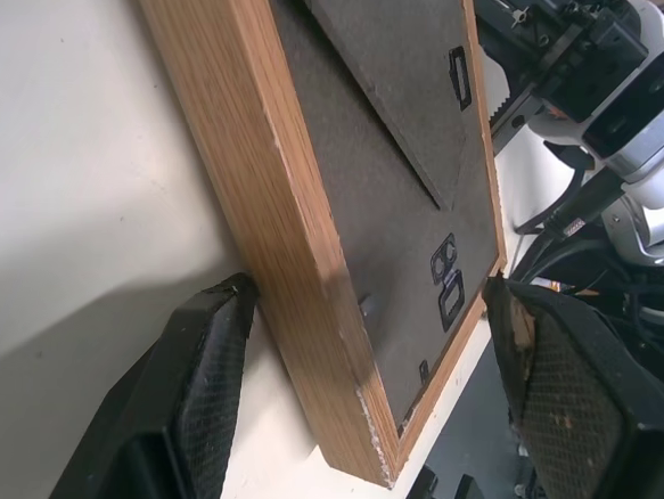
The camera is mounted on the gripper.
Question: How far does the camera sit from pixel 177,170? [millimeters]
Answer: Its depth is about 92 mm.

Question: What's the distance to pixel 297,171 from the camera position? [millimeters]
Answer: Somewhere near 88 mm.

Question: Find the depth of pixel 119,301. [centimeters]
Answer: That's 8.4 cm.

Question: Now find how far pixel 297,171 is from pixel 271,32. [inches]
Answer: The distance is about 1.0 in.

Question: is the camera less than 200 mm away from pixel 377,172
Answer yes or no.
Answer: Yes.

